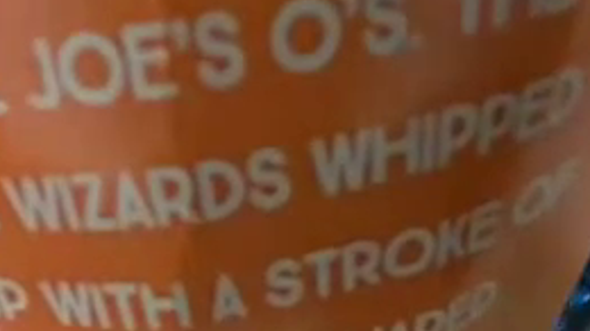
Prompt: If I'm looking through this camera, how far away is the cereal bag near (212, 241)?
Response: 4.4 cm.

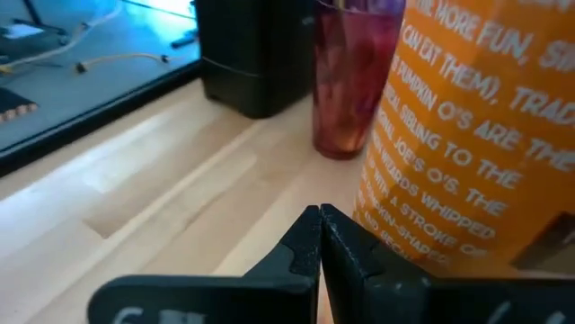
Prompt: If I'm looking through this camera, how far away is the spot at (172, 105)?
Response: 41.1 cm.

